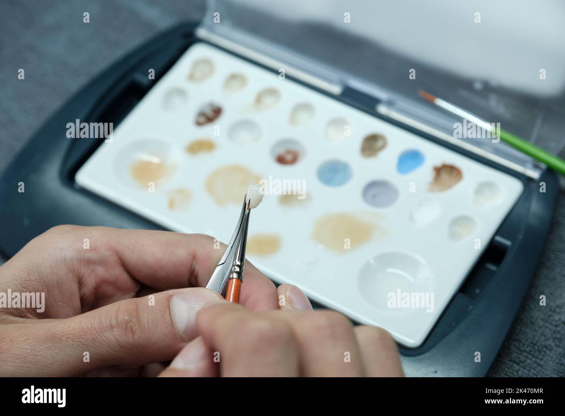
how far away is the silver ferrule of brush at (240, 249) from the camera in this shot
~30.8 centimetres
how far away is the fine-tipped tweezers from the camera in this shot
~31.6 centimetres
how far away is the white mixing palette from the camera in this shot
~40.0 centimetres
